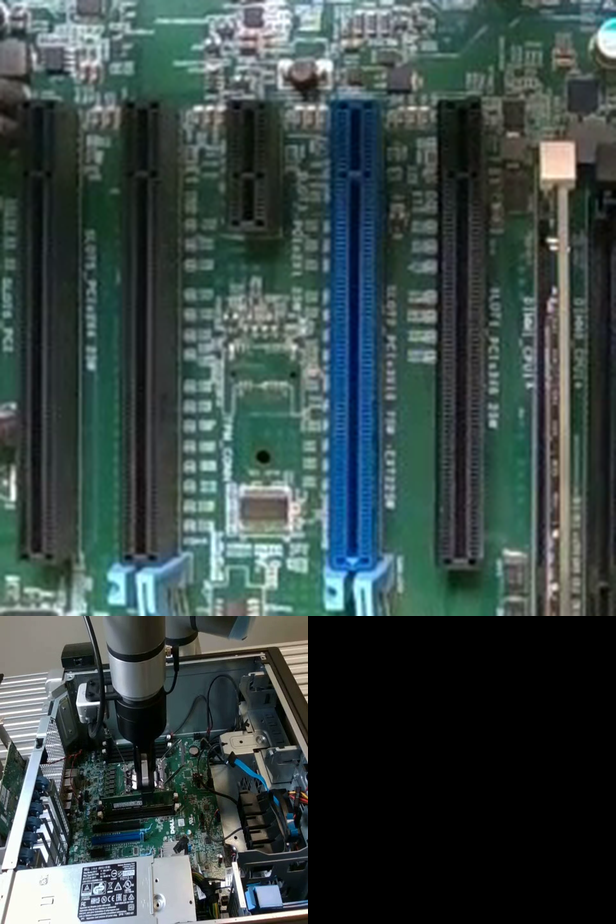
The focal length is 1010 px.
Guess how far the point at <131, 306> is from the lens.
Roughly 8.1in.
What's the range from the camera to the point at <199, 149>?
Its depth is about 8.2in.
How far into the scene is the green board at <260, 446>, counting from the camera?
8.1in.
Report the point-to-point distance between the point at <497, 36> and the green board at <260, 446>.
About 3.7in, straight-line.
How far into the scene is the point at <69, 406>, counting from the camera?
The depth is 8.3in.
What's the distance from my viewpoint to the point at <265, 212>?
That's 7.8in.
Tell me how far into the scene the point at <497, 36> sits, measured from the camera.
The point at <497, 36> sits about 7.8in away.
What's the length of the vector from the point at <199, 149> to the point at <69, 406>?
Approximately 2.3in.
